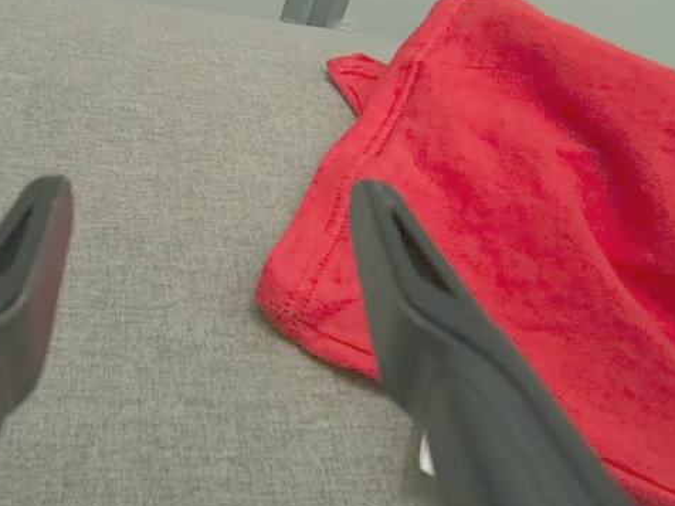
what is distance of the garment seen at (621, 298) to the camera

24 cm

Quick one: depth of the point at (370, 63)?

36 cm

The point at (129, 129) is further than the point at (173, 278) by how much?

5 cm

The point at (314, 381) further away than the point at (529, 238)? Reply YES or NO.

NO

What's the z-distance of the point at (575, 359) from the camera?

24 cm

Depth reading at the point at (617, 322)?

24 cm

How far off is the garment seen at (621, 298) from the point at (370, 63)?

18 cm

